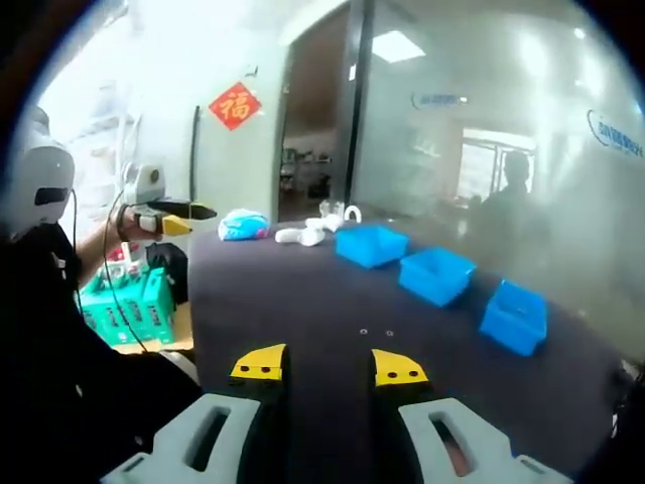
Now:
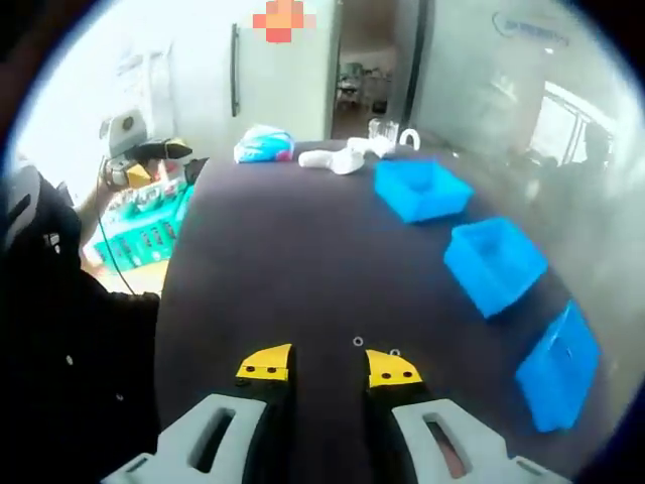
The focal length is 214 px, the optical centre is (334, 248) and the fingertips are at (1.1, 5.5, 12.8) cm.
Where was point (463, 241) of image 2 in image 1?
[410, 264]
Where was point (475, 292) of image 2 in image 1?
[428, 293]
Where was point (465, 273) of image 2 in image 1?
[417, 283]
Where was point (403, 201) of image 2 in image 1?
[362, 253]
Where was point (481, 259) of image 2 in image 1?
[426, 272]
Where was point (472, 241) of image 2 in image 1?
[416, 263]
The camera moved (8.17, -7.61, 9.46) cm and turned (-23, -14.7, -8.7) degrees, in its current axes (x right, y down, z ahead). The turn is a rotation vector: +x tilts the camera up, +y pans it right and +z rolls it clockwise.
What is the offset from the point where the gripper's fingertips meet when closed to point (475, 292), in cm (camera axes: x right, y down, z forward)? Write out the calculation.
Match in image 1: (428, 293)
Lens distortion: significant, but it mostly cancels in the depth
Without the rotation = (428, 293) rotated by (23, 14.7, 8.7) degrees = (499, 226)
Shift in y = 226 - 292 = -66 px
Pixels from centre = 226 - 248 = -22 px
Depth = (focal length * move down - pixels from centre * move ahead) / shift = (214 * (-7.61) - (-22) * 9.46) / (-66) = (-1628.54 - (-208.12)) / (-66) = -1420.42 / (-66) = 21.5 cm
Right of the camera ~ 17.1 cm
Down from the camera ~ 5.3 cm
From the fingertips = (right, down, depth) - fingertips = (17.1, 5.3, 21.5) - (1.1, 5.5, 12.8) = (16.0, -0.2, 8.7) cm
Between the fingers? no
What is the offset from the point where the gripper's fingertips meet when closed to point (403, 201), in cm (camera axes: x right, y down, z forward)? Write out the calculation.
Match in image 1: (362, 253)
Lens distortion: too large to triangulate
Depth by eye ~ 32.0 cm
Right of the camera ~ 11.0 cm
Down from the camera ~ -7.5 cm
From the fingertips = (right, down, depth) - fingertips = (11.0, -7.5, 32.0) - (1.1, 5.5, 12.8) = (9.9, -13.0, 19.2) cm
Between the fingers? no
